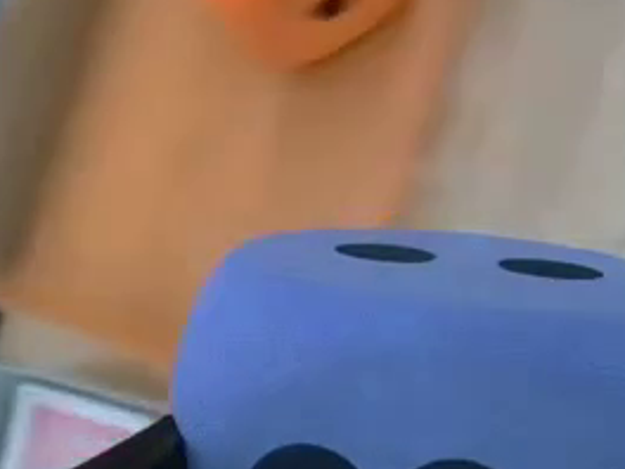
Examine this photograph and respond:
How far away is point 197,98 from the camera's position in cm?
38.2

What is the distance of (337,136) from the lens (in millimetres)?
357

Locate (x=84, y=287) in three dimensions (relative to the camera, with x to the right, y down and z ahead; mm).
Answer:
(-108, 26, 376)

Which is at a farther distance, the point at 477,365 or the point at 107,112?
the point at 107,112

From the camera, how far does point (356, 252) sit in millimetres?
118

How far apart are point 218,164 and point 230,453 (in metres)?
0.289

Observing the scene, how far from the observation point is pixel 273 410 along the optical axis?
0.089m

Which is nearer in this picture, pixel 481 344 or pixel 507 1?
pixel 481 344

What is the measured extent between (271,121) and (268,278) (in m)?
0.276

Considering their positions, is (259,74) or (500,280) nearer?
(500,280)

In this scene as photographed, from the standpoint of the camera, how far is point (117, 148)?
1.282 feet

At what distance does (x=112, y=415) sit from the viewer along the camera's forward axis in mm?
317

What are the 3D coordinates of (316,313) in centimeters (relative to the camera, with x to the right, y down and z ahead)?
(0.1, 1.0, 9.1)

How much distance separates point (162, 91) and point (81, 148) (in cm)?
4.9

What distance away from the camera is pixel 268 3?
303 millimetres

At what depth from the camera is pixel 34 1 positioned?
0.358 meters

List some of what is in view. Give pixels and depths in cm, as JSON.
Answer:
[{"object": "purple dice", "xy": [448, 465], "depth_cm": 8.5}]

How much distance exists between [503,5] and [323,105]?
9.2 cm
